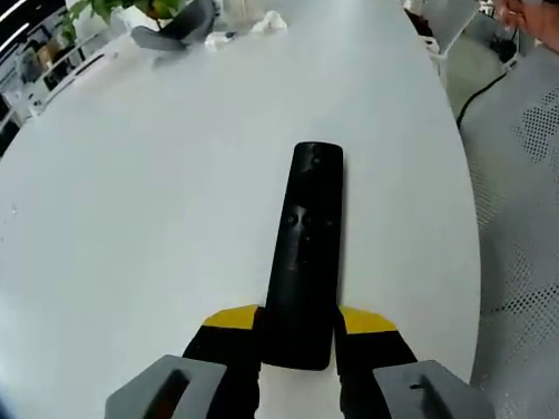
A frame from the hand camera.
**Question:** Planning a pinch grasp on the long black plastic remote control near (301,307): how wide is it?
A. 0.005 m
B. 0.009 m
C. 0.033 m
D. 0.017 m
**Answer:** C

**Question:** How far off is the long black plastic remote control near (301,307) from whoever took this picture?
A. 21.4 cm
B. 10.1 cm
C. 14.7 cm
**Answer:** B

